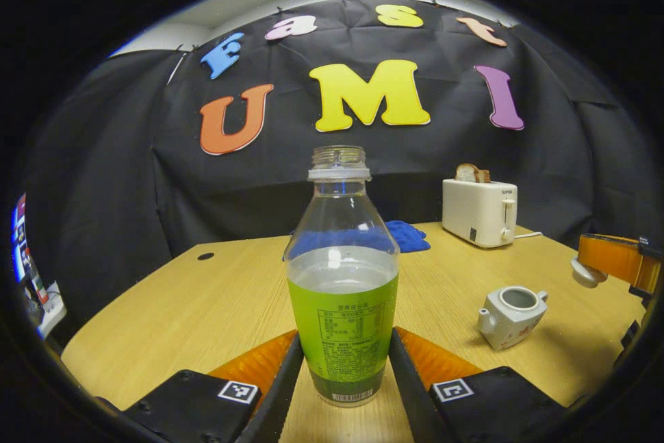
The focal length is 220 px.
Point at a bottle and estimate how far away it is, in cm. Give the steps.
Location: (341, 250)
Edges: (287, 274), (398, 277)
Size in pixels = sqrt((398 - 287)^2 + (277 - 274)^2) = 111 px
Physical size: about 5.1 cm
Depth = focal length * physical size / size in pixels = 220 * 5.1 / 111 = 10.1 cm
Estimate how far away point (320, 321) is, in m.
0.095
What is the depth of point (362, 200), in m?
0.099
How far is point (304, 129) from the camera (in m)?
0.506
